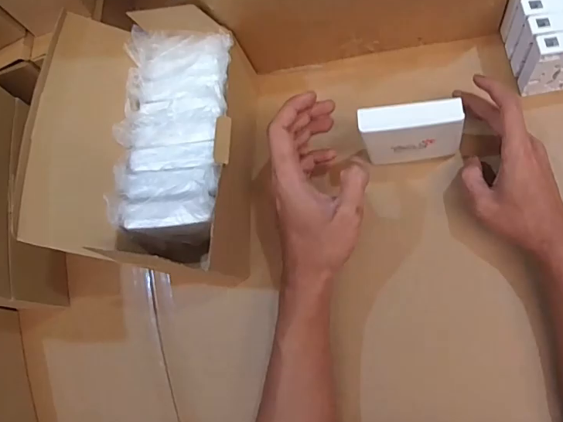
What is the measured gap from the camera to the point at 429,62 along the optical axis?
1.483 feet

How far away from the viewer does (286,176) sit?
366 mm

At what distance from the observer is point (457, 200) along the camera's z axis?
1.365ft

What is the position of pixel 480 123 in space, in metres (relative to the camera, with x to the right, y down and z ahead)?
(0.189, -0.080, 0.419)

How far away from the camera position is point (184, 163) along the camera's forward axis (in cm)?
39.3

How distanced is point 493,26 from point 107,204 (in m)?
0.42

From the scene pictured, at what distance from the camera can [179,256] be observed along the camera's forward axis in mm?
468

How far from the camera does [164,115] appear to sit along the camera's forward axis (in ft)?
1.29

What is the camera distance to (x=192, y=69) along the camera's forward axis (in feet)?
1.32

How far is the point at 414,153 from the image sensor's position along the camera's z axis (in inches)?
16.14

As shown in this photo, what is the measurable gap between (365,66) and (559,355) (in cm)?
34.3

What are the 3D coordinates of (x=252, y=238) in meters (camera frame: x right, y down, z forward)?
(-0.029, 0.028, 0.467)

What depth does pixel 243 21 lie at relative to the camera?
0.40 meters

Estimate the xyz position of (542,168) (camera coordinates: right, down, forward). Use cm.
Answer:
(21.3, -2.8, 34.9)
